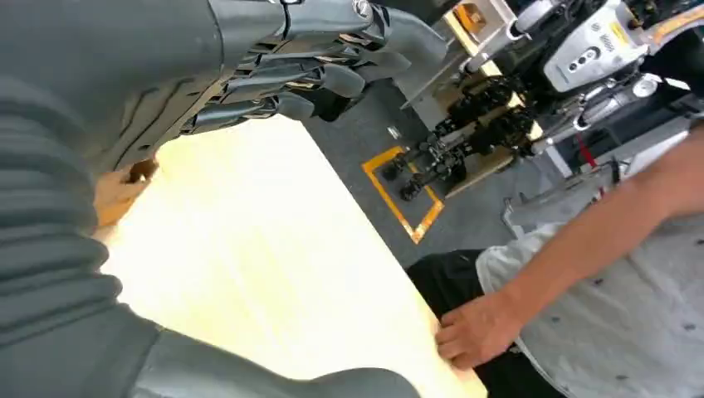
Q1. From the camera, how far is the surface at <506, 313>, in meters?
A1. Close to 0.480 meters.

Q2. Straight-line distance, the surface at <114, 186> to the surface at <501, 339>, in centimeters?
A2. Close to 46.8 centimeters.

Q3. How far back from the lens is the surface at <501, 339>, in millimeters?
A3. About 476 millimeters from the camera.

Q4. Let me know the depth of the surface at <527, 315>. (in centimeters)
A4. The depth is 47.9 centimeters.

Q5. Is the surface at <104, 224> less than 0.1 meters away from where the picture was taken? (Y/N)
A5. N

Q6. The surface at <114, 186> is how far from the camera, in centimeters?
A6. 24.9 centimeters or so.

